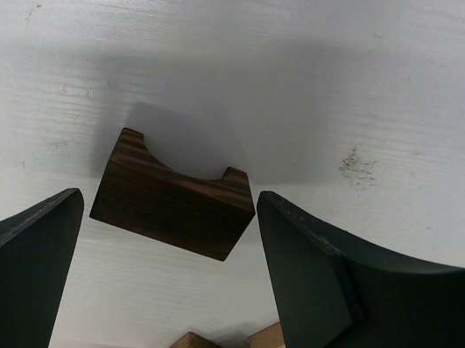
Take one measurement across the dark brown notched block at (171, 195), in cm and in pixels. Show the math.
True size: about 5.9 cm
Opposite edges: (104, 171), (248, 223)
Size in pixels = sqrt((248 - 104)^2 + (223 - 171)^2) = 153 px
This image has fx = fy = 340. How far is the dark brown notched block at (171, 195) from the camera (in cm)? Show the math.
Depth = focal length * true size / size in pixels = 340 * 5.9 / 153 = 13.1 cm
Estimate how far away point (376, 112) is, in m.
0.140
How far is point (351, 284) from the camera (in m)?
0.068
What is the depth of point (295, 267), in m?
0.101
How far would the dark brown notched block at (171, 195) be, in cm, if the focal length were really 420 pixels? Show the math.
Depth = focal length * true size / size in pixels = 420 * 5.9 / 153 = 16.2 cm
